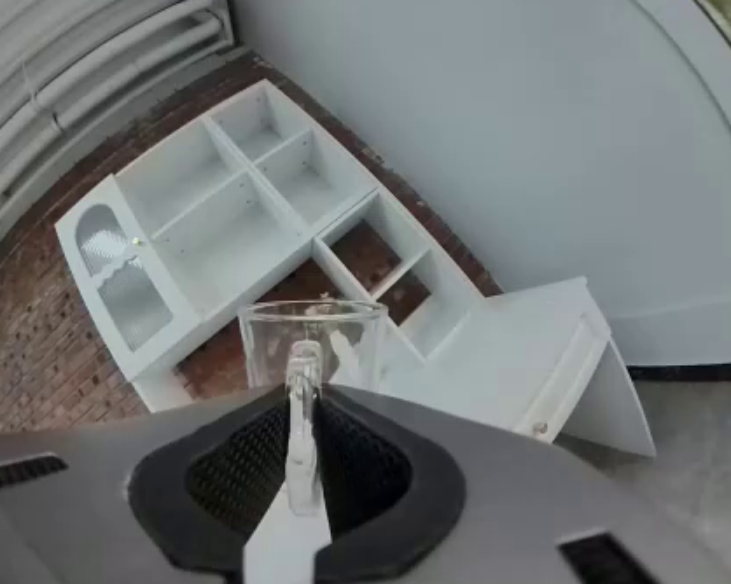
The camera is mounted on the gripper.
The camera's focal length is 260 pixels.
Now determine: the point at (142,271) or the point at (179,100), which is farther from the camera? point at (179,100)
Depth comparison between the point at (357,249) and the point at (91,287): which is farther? point at (357,249)
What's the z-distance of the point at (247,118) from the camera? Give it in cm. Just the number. 88.7
